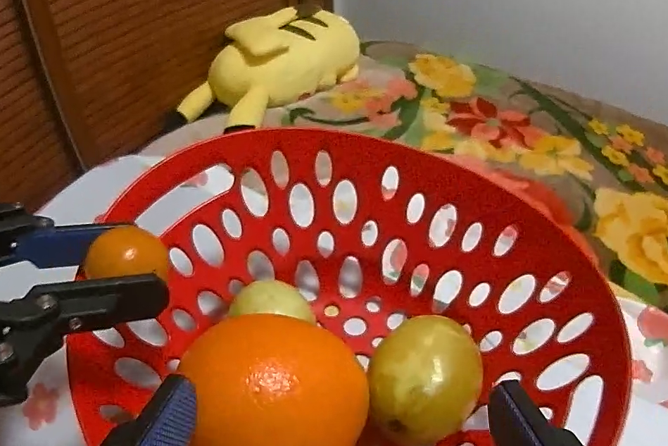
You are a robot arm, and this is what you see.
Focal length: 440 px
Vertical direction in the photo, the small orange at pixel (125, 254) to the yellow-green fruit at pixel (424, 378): down.
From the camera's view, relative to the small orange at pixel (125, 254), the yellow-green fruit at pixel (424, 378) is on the right.
